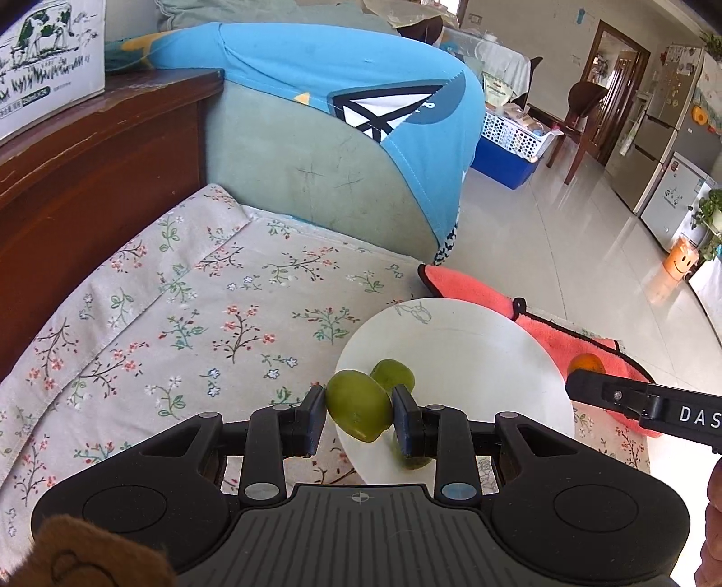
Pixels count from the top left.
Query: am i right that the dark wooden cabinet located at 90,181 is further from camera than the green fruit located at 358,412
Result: Yes.
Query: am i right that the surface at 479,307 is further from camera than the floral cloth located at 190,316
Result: Yes.
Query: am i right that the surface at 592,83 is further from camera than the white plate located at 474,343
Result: Yes.
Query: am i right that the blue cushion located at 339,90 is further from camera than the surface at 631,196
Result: No.
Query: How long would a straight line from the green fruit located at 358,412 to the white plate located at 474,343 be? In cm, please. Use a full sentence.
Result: In the real scene, the green fruit located at 358,412 and the white plate located at 474,343 are separated by 19.2 cm, point to point.
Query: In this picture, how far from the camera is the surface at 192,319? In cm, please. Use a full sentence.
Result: The estimated depth of the surface at 192,319 from the camera is 26.8 cm.
